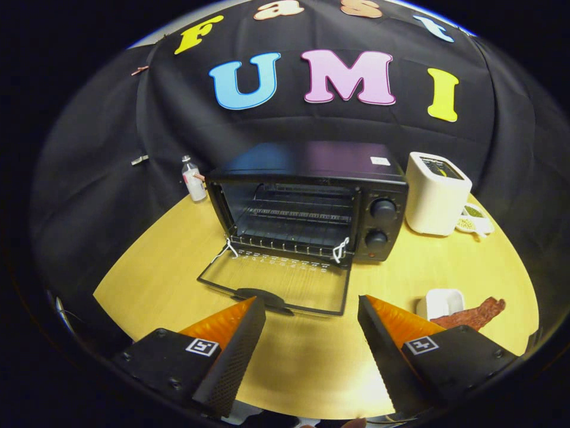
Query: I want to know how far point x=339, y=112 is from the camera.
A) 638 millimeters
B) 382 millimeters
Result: A
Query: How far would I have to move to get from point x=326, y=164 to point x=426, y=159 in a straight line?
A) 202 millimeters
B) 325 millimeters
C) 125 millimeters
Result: B
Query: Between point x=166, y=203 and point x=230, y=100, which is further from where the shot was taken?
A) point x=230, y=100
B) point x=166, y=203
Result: B
